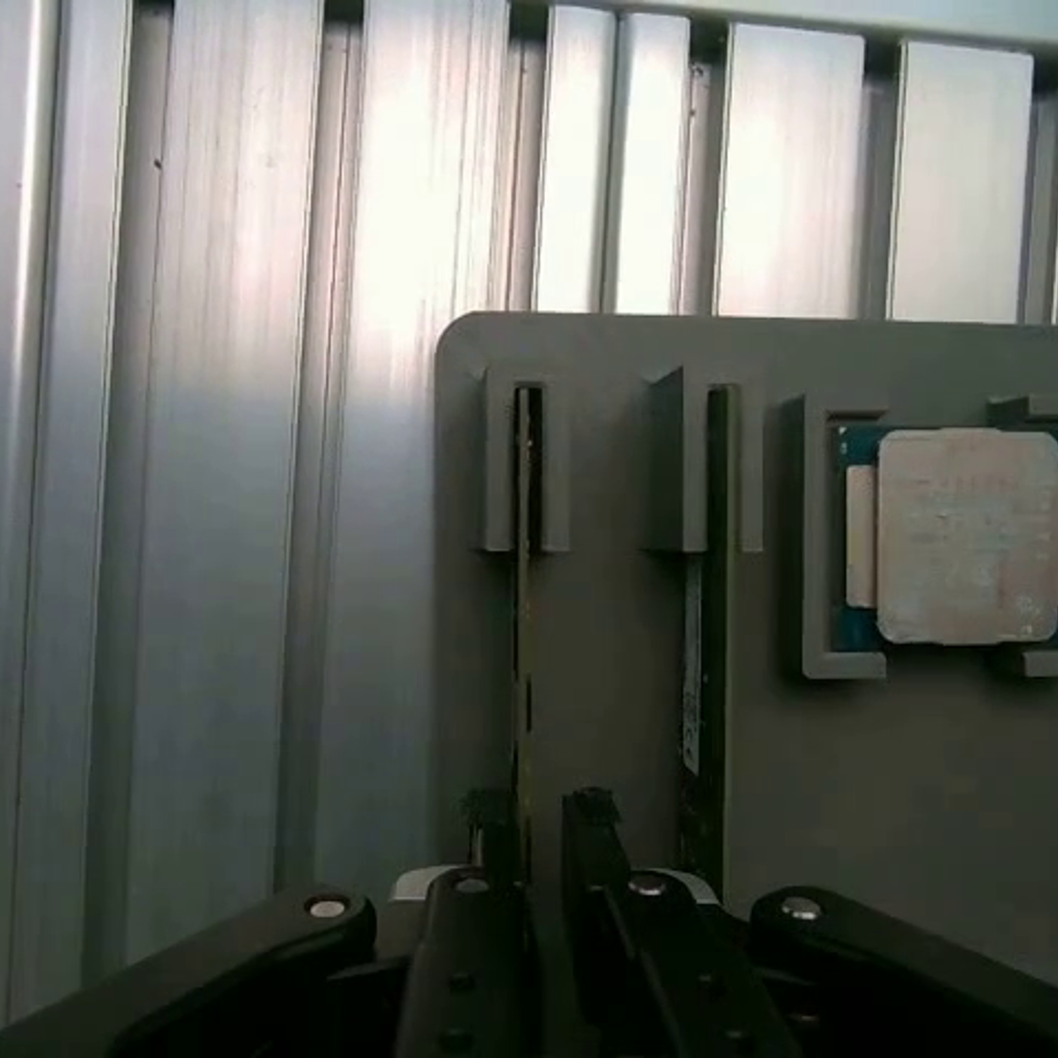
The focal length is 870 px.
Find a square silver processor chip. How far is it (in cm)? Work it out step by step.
Location: (977, 505)
Edges: (976, 428), (976, 644)
Span in pixels = 644 - 428 = 216 px
Actual span ≈ 4.3 cm
Depth = focal length * actual span / span in pixels = 870 * 4.3 / 216 = 17.3 cm
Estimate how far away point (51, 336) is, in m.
0.182
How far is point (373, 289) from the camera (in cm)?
18.5
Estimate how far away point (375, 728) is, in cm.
18.5
